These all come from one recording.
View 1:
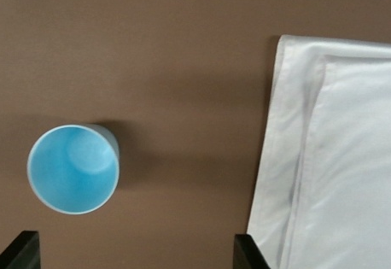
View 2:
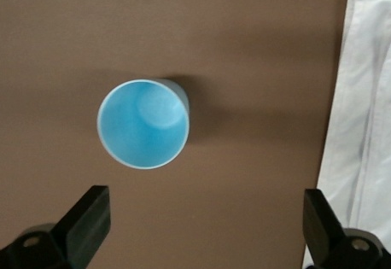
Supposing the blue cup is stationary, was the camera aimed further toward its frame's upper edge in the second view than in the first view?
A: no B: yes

A

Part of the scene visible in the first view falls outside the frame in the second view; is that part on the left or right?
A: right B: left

A

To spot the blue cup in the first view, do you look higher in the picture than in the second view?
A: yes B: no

B

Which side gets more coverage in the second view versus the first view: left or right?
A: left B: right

A

